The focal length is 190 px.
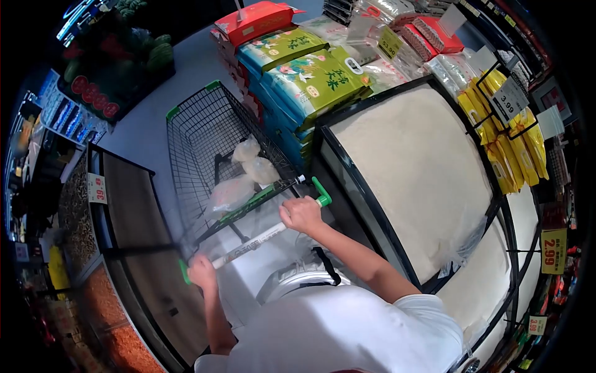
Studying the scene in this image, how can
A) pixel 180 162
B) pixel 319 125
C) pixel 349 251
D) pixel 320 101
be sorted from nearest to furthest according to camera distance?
pixel 349 251 < pixel 320 101 < pixel 319 125 < pixel 180 162

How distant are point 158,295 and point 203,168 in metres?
0.918

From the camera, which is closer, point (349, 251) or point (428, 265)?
point (349, 251)

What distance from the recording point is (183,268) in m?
0.514

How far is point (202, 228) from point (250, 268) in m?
0.772

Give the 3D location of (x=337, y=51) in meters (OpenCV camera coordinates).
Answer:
(0.192, -0.671, 0.706)

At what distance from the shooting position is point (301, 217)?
1.620 feet

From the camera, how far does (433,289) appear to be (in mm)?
543

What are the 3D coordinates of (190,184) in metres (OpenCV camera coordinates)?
(-0.538, -0.049, 0.865)

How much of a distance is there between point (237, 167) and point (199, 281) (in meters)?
0.771

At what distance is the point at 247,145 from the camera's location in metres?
0.974

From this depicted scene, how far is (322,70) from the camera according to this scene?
0.613m

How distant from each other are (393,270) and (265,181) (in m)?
0.857

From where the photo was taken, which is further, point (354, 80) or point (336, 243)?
point (354, 80)

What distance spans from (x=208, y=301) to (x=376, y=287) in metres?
0.448

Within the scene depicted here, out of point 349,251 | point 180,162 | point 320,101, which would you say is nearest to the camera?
point 349,251

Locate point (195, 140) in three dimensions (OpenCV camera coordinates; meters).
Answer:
(-0.660, -0.345, 1.096)

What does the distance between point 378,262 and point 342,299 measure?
6.29 inches

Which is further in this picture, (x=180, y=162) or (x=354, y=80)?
(x=180, y=162)

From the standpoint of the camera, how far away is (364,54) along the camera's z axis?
88.4 centimetres

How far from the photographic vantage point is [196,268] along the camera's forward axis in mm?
482

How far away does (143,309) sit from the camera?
2.365 feet

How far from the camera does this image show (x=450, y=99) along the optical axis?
718 mm
